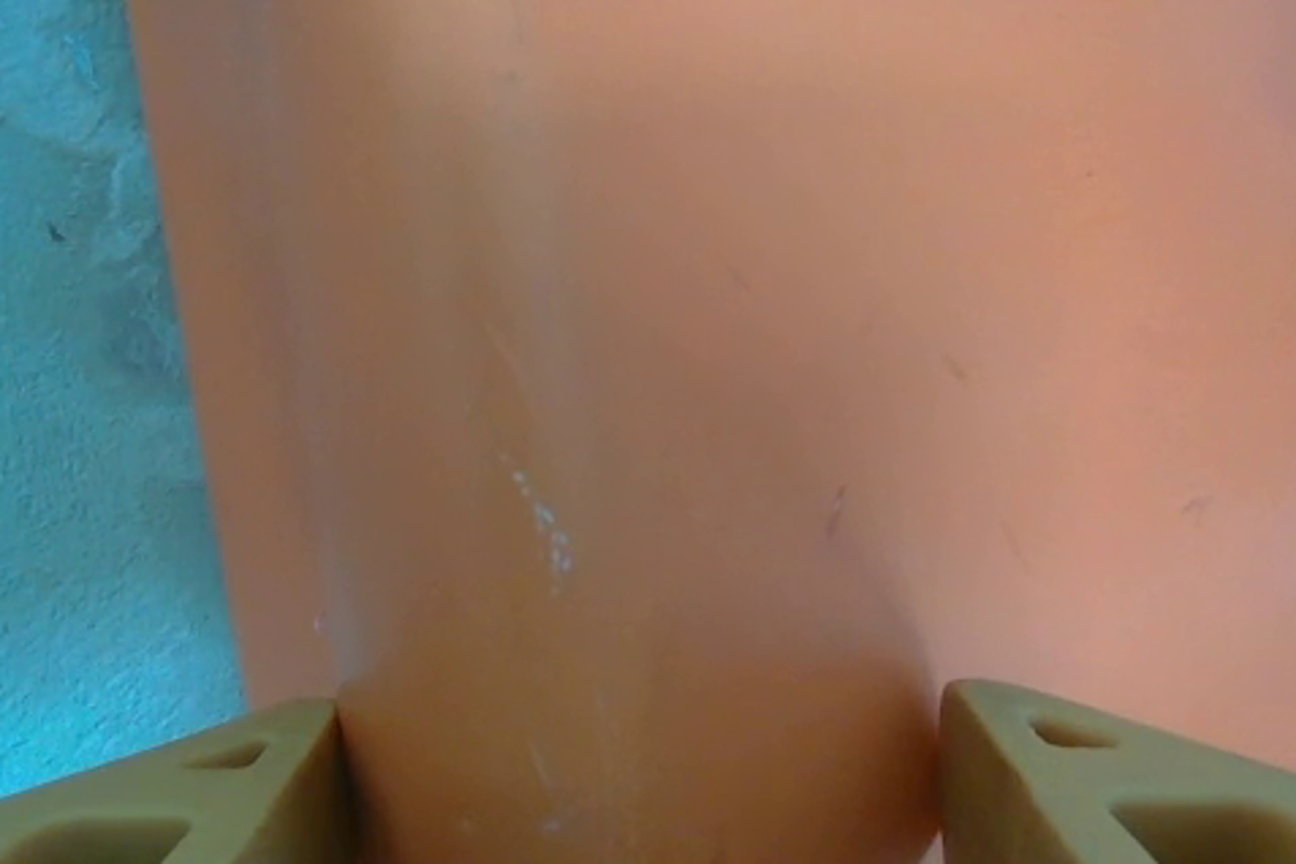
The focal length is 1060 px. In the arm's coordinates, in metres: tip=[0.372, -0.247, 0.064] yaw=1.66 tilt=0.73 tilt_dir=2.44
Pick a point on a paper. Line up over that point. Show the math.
Paper: at (805, 251)
Going straight down, the gripper lands at: (639, 738)
Offset right in the picture ~ 0.009 m
Offset up in the picture ~ 0.042 m
Picture right, in the arm's axes = (cos(yaw), sin(yaw)) = (cos(1.66), sin(1.66)) = (-0.089, 0.996)
Picture up, in the arm's axes = (-sin(yaw), cos(yaw)) = (-0.996, -0.089)
Move = offset right * picture right + offset up * picture up = 0.009 * (-0.089, 0.996) + 0.042 * (-0.996, -0.089) = (-0.043, 0.005) m
Goal = tip + move = (0.372, -0.247) + (-0.043, 0.005) = (0.329, -0.242) m
Length of the move = sqrt((-0.043)**2 + 0.005**2) = 0.043 m
Lined up to begin with (within 0.02 m)? 0.043 >= 0.02, so no
